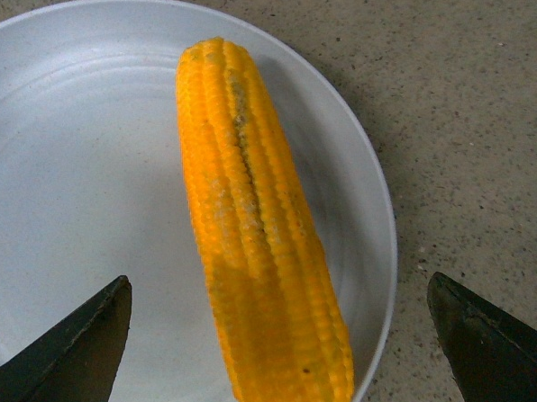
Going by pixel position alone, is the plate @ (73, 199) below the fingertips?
no
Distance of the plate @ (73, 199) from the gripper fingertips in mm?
roughly 115 mm
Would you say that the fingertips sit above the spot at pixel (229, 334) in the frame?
yes
